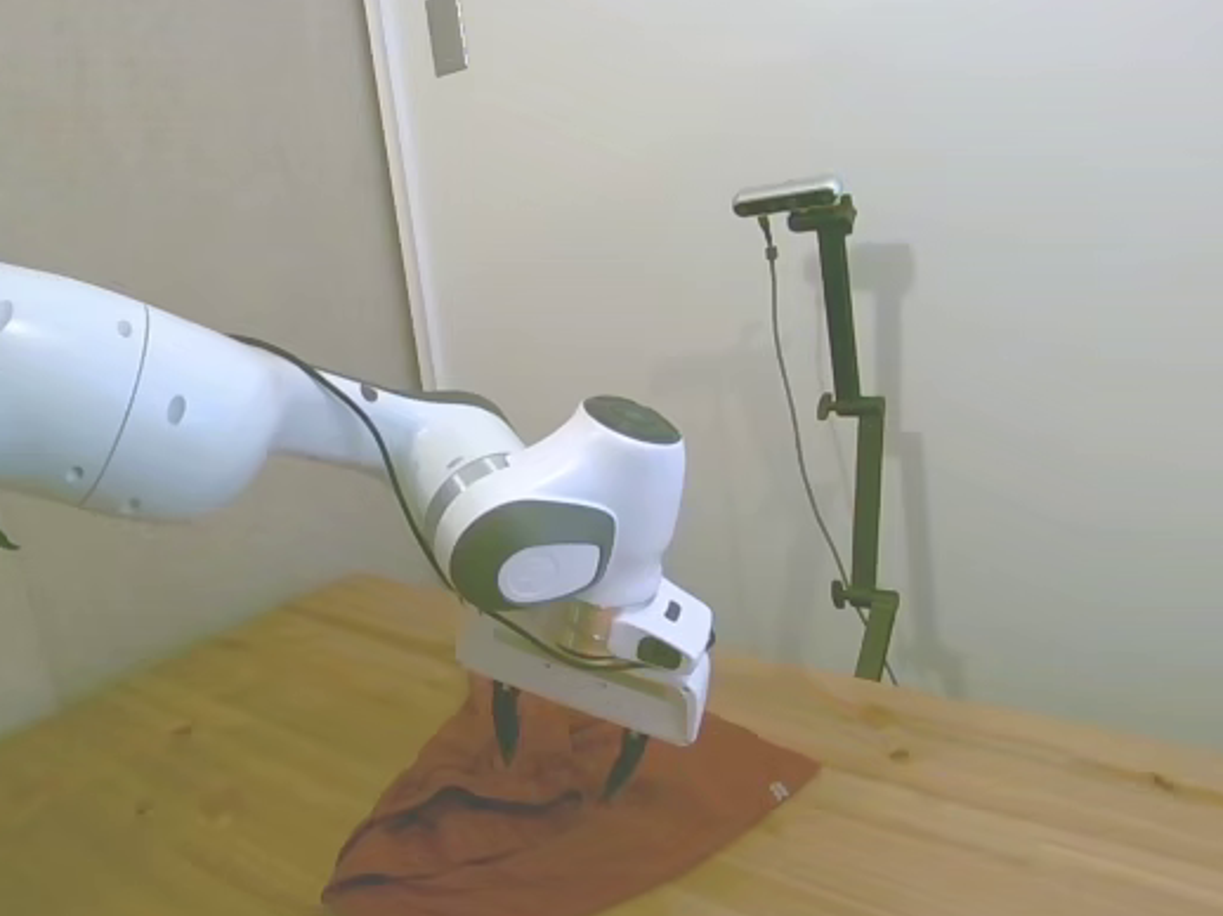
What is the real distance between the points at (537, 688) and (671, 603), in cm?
13.0
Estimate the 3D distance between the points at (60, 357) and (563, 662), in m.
0.432
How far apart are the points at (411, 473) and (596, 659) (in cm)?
19.4
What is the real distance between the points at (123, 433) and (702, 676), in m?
0.432
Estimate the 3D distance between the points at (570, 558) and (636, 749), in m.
0.228
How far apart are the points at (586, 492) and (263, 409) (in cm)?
21.3
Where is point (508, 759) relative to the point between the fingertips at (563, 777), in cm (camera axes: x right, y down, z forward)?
-4.6, -1.6, -0.1
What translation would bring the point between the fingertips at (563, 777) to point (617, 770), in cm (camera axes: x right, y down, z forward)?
4.0, -1.9, -4.2
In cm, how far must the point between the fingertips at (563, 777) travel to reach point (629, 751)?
8.2
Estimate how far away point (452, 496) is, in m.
0.594
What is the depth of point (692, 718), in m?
0.684
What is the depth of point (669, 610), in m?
0.677
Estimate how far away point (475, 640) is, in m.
0.737
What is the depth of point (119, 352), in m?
0.435
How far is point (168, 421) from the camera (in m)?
0.443
